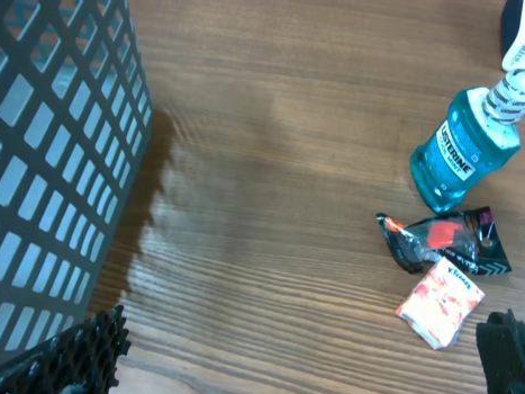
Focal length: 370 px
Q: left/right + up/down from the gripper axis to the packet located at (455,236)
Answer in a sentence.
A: In gripper coordinates, pointing the fingers straight at the packet located at (455,236) calls for a shift of 16.1 cm right and 12.6 cm down.
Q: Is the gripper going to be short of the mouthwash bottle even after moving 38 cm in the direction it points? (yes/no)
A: no
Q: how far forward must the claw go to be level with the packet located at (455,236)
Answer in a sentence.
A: The fingertips would come level with the packet located at (455,236) after a forward move of 25.6 cm.
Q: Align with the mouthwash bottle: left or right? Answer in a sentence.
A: The mouthwash bottle lies to the gripper's right.
